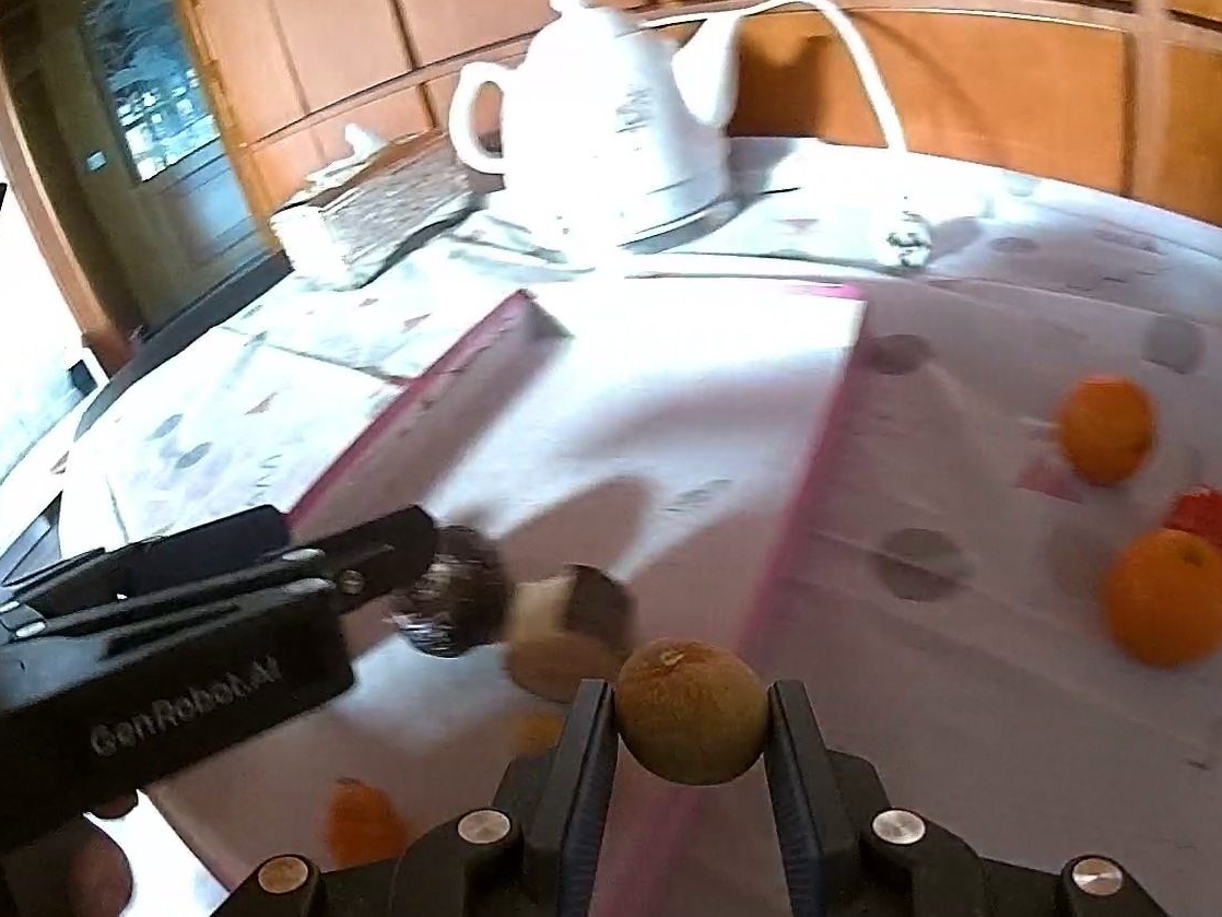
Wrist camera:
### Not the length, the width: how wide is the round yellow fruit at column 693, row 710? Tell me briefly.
I'd estimate 2.6 centimeters.

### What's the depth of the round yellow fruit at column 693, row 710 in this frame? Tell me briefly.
Maybe 10.8 centimeters.

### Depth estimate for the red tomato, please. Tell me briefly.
It's 17.2 centimeters away.

